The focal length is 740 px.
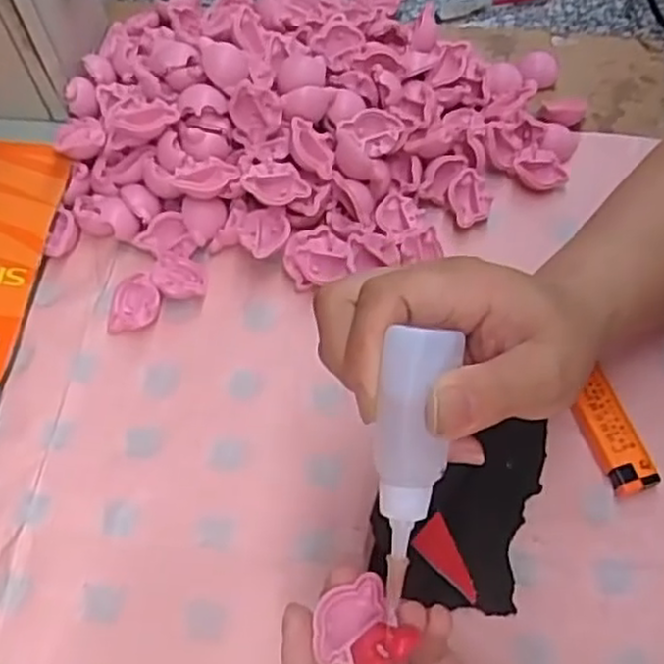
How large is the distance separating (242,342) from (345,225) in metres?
0.089

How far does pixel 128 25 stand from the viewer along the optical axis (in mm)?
501

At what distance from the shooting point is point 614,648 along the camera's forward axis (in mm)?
335

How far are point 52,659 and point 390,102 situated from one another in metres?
0.340

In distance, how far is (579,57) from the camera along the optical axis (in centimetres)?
50.5

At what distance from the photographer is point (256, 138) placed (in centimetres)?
42.5

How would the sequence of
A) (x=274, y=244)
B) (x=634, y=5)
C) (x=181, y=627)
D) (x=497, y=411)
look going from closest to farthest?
(x=497, y=411) → (x=181, y=627) → (x=274, y=244) → (x=634, y=5)

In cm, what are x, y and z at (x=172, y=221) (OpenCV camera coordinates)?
(-9.1, -6.3, 42.7)

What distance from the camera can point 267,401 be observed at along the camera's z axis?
1.272ft

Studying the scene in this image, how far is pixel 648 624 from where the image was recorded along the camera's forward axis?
34.0cm

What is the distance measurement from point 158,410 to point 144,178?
0.137 meters

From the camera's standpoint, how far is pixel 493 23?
1.745 feet

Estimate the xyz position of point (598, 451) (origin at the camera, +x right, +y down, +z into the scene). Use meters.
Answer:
(0.133, 0.060, 0.369)

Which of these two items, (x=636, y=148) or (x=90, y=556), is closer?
(x=90, y=556)

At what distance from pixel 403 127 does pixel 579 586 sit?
0.867ft

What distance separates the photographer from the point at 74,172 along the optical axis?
435 mm

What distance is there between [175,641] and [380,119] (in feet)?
0.972

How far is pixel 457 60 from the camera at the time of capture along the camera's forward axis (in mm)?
473

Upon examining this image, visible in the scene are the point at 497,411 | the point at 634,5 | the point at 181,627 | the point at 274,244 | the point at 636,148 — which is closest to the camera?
the point at 497,411

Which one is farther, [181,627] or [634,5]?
[634,5]

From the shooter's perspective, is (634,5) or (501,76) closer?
(501,76)

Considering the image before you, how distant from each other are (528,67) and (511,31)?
0.054 metres

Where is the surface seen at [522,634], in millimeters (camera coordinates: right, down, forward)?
(86, 136, 337)
